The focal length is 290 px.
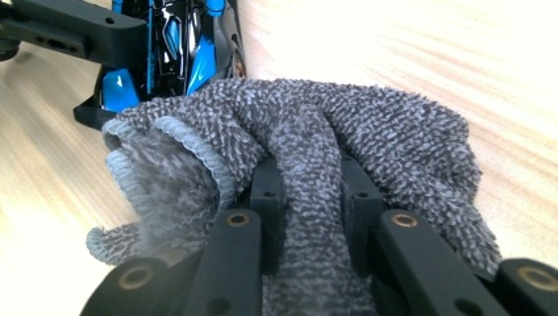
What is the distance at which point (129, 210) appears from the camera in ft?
0.439

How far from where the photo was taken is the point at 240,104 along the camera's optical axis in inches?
3.50

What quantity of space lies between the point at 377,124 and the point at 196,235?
0.063 meters

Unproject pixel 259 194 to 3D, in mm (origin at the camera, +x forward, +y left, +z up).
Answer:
(70, 5, -9)

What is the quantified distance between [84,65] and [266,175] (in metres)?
0.164

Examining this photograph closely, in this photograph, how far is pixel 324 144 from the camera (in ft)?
0.265

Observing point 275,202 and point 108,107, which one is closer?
point 275,202

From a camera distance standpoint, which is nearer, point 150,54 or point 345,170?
point 345,170

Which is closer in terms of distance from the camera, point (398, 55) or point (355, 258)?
point (355, 258)

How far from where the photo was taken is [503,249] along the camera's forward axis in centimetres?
9.9

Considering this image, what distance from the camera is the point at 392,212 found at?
67mm

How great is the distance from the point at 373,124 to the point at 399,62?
64 mm

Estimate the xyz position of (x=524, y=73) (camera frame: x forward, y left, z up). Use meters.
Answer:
(0.118, -0.103, 0.035)

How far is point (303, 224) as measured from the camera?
0.071 meters

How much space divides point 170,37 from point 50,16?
0.041m

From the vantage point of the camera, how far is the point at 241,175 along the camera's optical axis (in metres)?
0.083

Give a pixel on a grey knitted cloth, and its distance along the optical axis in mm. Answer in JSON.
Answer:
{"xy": [316, 138], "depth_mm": 81}

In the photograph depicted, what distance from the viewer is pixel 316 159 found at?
0.078 meters
